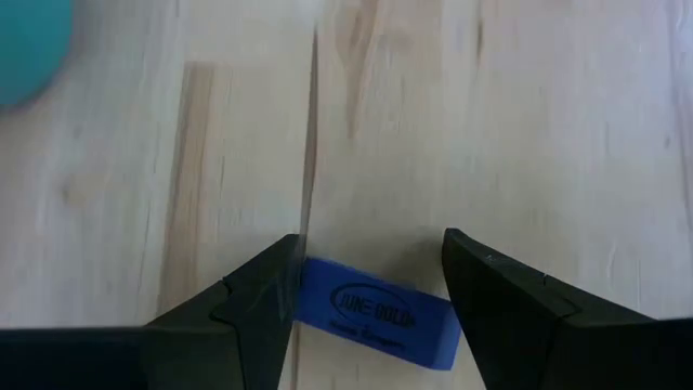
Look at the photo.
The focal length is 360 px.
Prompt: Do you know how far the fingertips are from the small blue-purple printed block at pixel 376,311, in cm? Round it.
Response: 2 centimetres

